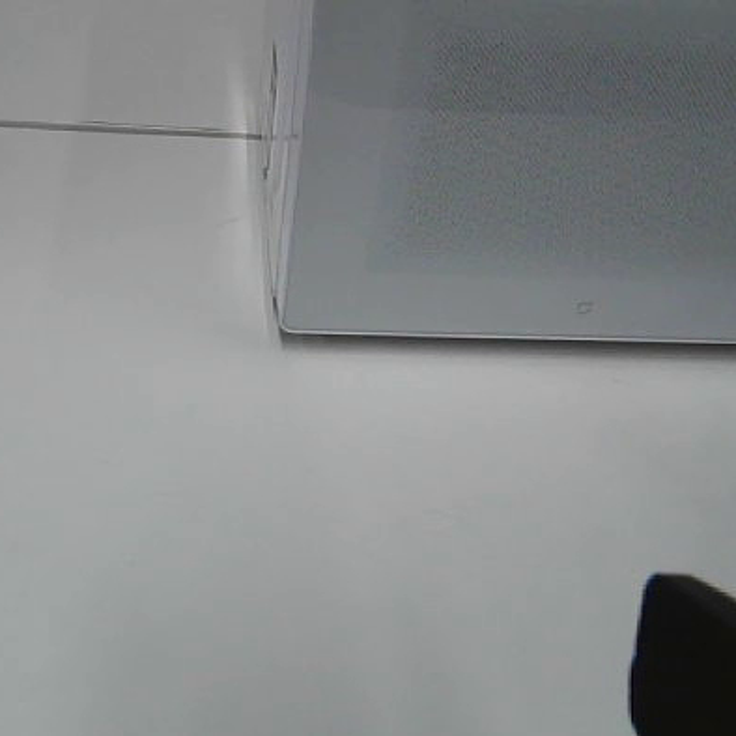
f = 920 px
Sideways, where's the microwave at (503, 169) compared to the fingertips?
Right by 12.2 centimeters.
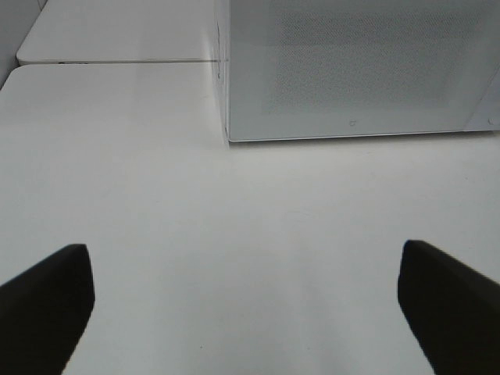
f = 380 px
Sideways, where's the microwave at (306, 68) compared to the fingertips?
Right by 7.4 centimeters.
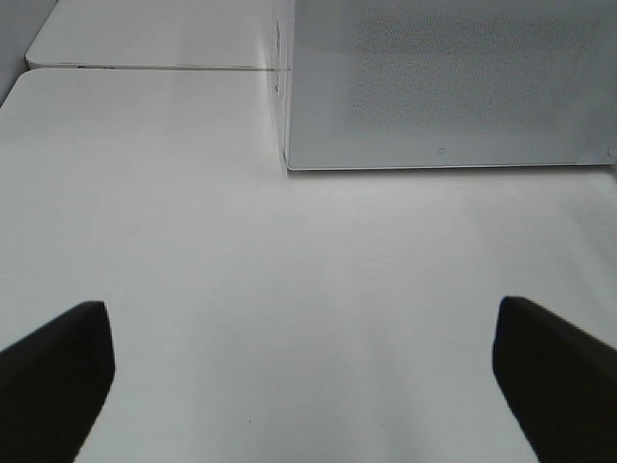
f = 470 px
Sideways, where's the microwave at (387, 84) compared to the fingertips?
Right by 8.3 centimeters.
